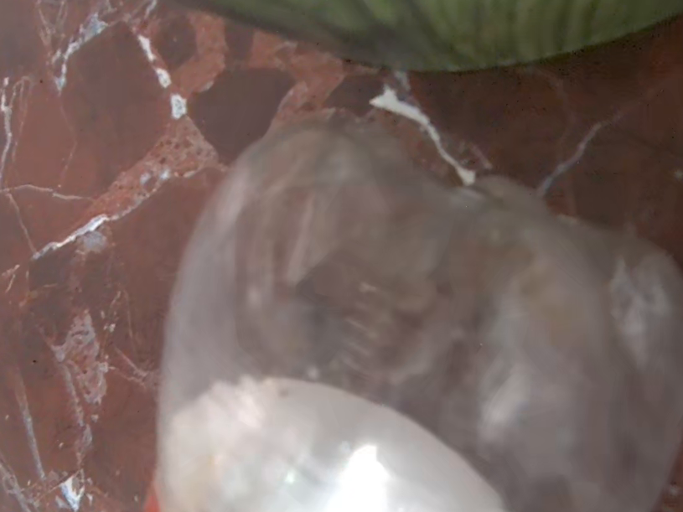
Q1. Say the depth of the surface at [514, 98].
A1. The surface at [514, 98] sits about 10.0 centimetres away.

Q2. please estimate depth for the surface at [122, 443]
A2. I'd estimate 16.2 centimetres.

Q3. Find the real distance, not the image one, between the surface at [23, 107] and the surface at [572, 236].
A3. I get 17.6 centimetres.

